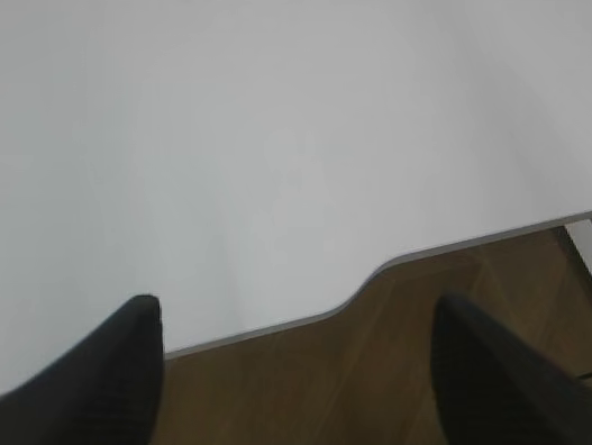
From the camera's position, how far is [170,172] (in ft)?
1.26

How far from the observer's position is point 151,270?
1.147 ft

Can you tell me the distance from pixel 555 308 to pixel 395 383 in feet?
1.27

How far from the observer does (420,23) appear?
1.513ft

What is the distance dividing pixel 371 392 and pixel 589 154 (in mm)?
791

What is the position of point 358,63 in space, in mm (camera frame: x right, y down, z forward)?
(50, -128, 438)

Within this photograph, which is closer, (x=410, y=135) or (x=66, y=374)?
(x=66, y=374)

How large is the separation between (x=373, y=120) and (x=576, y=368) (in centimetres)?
96.1

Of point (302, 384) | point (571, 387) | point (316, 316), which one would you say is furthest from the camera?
point (302, 384)

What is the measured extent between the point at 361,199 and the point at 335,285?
6.6 centimetres

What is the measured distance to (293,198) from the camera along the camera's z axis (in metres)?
0.38

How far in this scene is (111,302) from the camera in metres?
0.34

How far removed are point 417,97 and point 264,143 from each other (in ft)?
0.41

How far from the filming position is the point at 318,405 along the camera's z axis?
42.68 inches

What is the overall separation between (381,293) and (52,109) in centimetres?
89.6

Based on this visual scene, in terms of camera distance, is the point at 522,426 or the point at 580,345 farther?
the point at 580,345

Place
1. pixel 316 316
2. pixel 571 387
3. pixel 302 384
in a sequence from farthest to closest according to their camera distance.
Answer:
1. pixel 302 384
2. pixel 316 316
3. pixel 571 387

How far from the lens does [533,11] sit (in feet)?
1.55

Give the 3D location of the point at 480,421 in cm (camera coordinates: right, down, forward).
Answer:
(3.1, 3.4, 9.8)

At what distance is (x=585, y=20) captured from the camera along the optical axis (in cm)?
47.1

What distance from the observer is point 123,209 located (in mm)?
368

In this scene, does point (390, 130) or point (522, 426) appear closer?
point (522, 426)

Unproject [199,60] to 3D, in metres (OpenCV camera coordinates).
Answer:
(-0.077, -0.129, 0.432)
